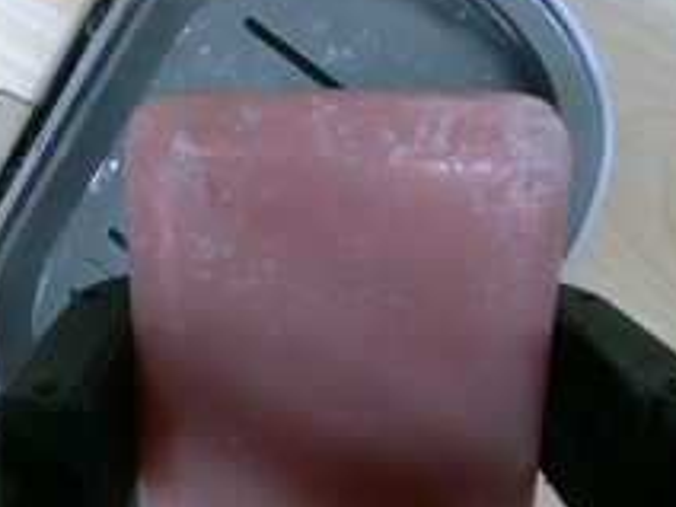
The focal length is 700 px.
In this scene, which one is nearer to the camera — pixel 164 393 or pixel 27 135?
pixel 164 393

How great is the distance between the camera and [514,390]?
0.080 m

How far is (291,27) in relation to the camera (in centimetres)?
13.7

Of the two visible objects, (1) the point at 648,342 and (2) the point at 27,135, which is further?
(2) the point at 27,135

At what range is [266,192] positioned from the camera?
0.073 meters

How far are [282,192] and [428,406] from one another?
2.9 centimetres

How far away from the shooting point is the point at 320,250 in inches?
2.95

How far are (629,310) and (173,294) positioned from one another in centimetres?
13.7

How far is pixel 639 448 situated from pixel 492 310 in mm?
20

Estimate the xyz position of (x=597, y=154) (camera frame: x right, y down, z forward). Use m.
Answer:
(0.056, -0.021, 0.156)

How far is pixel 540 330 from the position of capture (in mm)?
80

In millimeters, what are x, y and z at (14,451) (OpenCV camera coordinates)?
(-33, 20, 66)

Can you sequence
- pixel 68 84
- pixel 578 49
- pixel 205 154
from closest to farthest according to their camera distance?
pixel 205 154 → pixel 68 84 → pixel 578 49

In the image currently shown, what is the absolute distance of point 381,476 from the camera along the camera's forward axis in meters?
0.081

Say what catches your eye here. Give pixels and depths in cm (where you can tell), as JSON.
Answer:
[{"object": "soap case", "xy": [537, 78]}, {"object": "pink soap bar", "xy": [349, 381], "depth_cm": 7.8}]

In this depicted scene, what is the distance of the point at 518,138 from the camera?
0.074 m

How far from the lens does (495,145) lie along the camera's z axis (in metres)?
0.074

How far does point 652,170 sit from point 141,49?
11.7cm
